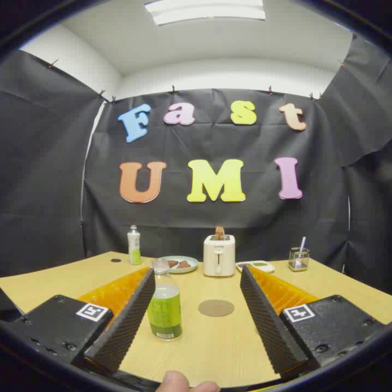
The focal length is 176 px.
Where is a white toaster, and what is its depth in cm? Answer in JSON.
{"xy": [218, 255], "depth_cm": 60.8}
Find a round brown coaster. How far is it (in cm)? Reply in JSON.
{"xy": [215, 308], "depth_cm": 35.9}
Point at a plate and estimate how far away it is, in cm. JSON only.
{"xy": [179, 264], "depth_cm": 71.6}
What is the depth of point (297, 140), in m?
0.95
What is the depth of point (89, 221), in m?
0.93
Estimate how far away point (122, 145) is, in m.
1.03
